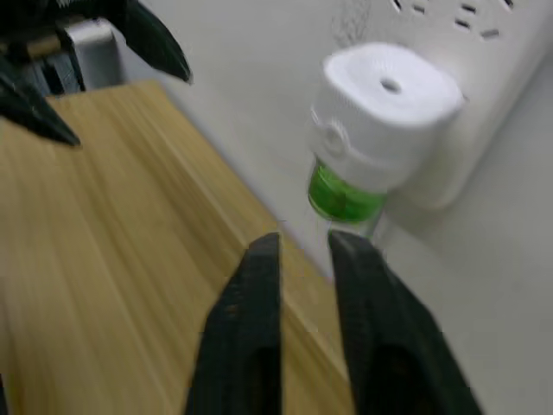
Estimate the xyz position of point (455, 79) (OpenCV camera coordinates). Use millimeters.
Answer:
(85, -60, 159)

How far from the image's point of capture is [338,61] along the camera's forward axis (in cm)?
16.1

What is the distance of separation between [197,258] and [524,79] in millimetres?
309

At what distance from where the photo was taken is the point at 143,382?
272 millimetres

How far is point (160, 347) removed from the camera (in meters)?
0.29

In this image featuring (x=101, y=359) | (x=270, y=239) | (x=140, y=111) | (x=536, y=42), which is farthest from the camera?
(x=140, y=111)

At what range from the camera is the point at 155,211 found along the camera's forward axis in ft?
1.30

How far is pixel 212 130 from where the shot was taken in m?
0.48

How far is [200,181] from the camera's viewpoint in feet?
1.47

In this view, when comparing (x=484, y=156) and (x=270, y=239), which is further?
(x=484, y=156)

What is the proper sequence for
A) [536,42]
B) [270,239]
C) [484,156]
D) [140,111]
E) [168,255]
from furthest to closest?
[140,111], [168,255], [484,156], [536,42], [270,239]

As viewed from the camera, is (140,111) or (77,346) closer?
(77,346)

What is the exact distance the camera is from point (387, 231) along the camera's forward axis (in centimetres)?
27.0

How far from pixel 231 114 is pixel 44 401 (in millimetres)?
334

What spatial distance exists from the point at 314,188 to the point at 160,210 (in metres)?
0.25

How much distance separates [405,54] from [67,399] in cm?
32.9

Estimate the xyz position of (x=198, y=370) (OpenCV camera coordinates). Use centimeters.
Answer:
(-1.4, 2.9, 6.0)

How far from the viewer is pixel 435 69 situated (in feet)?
0.54

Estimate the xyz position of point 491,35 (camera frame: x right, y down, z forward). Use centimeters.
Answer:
(9.0, -7.3, 14.1)

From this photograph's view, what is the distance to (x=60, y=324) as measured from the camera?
29.1 centimetres

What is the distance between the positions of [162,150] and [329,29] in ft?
1.02

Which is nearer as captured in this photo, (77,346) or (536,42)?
(536,42)

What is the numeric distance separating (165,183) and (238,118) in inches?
4.92
